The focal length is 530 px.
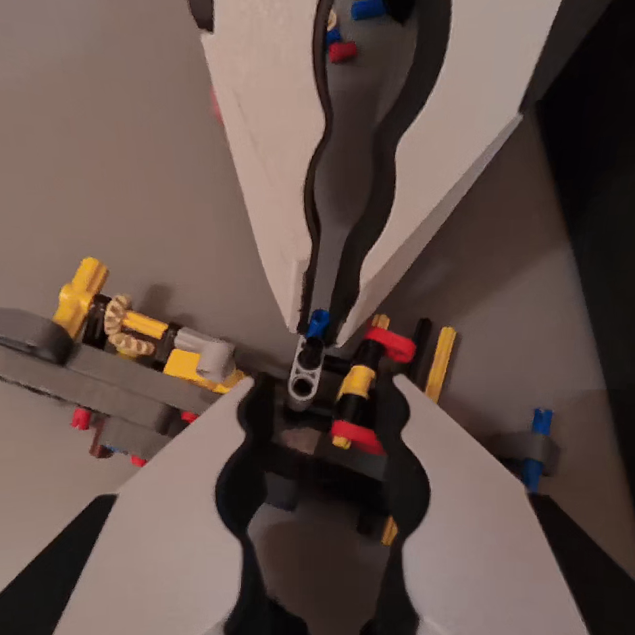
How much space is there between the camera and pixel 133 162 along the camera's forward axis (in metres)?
0.204

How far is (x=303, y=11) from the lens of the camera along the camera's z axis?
0.109 meters

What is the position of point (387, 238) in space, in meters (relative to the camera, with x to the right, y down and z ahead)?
(0.015, -0.015, 0.123)

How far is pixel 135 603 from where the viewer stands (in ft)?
0.221

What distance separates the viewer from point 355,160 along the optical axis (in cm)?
20.7

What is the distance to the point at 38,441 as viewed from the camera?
0.160 metres

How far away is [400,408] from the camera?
0.120m

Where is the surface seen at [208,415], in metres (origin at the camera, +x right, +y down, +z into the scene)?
(-0.024, 0.023, 0.115)

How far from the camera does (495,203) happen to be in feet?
0.661

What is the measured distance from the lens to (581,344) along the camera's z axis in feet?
0.587

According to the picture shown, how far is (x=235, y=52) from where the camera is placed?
0.111 meters
